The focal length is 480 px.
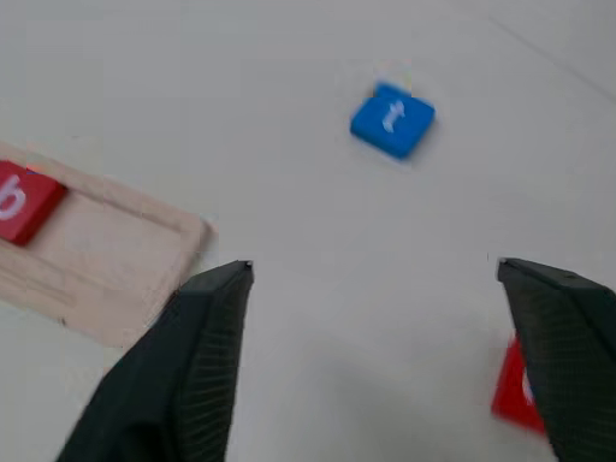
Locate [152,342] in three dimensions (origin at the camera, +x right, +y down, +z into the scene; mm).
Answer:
(-22, 16, 69)

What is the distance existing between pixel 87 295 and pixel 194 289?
0.396ft

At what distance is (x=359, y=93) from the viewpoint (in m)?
0.225

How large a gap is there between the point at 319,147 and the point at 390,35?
0.264 ft

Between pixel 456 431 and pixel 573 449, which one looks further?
pixel 456 431

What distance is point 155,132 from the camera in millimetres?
217

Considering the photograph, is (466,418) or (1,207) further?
(1,207)

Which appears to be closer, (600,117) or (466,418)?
(466,418)

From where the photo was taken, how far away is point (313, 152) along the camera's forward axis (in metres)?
0.211

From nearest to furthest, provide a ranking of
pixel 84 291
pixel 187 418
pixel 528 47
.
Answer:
pixel 187 418 → pixel 84 291 → pixel 528 47

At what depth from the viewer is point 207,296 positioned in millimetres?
78

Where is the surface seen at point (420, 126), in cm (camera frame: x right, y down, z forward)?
(5.0, -4.6, 20.9)

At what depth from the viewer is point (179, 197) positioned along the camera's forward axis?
0.200 metres

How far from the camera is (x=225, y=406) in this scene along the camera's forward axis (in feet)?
0.263

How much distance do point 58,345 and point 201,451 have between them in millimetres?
130

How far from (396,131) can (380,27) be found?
7.3cm

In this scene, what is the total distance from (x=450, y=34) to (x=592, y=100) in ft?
0.257

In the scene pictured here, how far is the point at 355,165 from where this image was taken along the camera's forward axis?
0.681 feet

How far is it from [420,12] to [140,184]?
171 mm

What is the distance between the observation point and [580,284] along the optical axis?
78mm

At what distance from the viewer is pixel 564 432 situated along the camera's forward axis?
0.075 meters

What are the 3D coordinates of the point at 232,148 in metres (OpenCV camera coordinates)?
(-0.033, -0.036, 0.211)

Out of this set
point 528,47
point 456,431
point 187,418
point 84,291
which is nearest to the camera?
point 187,418
